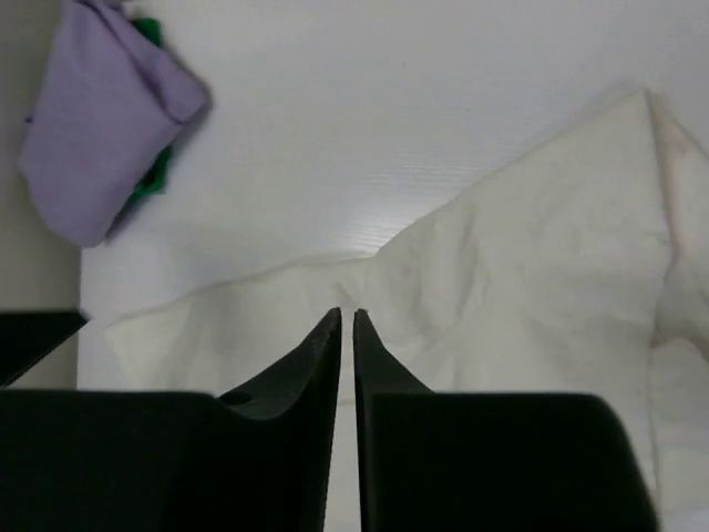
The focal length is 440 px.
Prompt: How far from the camera would you say the spot at pixel column 480, row 333 is in inches?
Response: 13.4 inches.

Prompt: Let me know the depth of the spot at pixel column 12, row 320. Give it in inches.
Response: 12.1 inches.

Prompt: Depth ordering question: the spot at pixel column 471, row 109 in front of the spot at pixel column 671, row 96 relative to the camera? True or false?
Response: False.

Prompt: Please tell me the depth of the spot at pixel column 479, row 328 as seen from the camera. Give it in inches.
Response: 13.4 inches.

